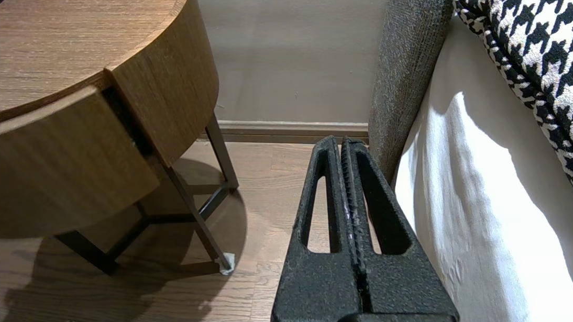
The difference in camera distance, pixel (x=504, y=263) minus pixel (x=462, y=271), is -2.5 inches.
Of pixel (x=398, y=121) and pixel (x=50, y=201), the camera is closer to pixel (x=50, y=201).
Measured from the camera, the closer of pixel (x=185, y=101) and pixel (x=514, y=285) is pixel (x=514, y=285).
